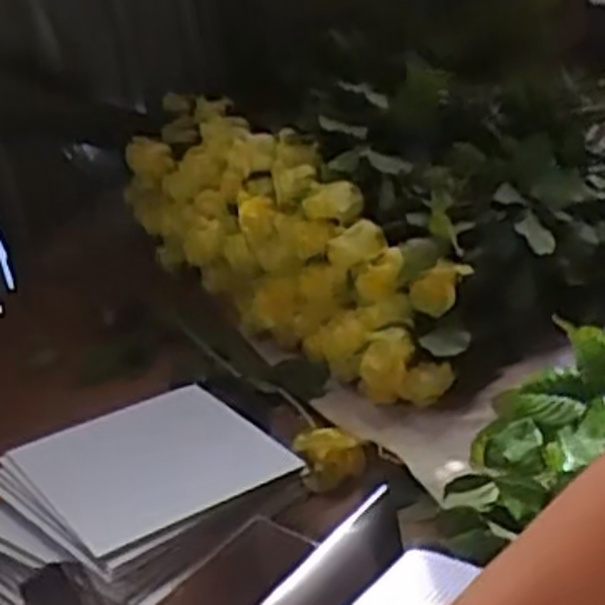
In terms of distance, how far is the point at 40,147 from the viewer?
1.30m

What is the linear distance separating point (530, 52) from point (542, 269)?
0.65m

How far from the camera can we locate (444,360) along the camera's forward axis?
2.709ft

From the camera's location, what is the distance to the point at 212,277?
1.08m

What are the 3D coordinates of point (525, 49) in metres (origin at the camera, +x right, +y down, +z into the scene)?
(0.320, -0.362, 1.436)

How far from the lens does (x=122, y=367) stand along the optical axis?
1018 mm

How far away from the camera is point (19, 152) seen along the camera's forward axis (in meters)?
1.29

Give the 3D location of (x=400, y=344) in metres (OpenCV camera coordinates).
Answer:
(0.082, 0.034, 0.836)

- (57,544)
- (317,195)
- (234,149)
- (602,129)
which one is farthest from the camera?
(602,129)

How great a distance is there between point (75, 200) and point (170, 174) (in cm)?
22.7

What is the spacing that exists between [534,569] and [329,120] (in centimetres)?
66.1

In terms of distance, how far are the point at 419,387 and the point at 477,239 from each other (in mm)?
147

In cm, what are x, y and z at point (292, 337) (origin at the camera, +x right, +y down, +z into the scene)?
(-0.9, 3.3, 96.4)

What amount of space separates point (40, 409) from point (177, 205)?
0.26 m

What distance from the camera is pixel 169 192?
1134 mm

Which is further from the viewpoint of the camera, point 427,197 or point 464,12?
point 464,12

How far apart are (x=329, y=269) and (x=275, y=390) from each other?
0.12 metres

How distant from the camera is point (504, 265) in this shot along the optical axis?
0.88m

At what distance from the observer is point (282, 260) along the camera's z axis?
0.96 m

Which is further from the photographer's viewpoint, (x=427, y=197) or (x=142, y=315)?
(x=142, y=315)

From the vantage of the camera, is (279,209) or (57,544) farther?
(279,209)

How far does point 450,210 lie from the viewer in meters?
0.89

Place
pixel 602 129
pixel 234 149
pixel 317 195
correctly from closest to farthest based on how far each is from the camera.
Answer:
pixel 317 195, pixel 234 149, pixel 602 129
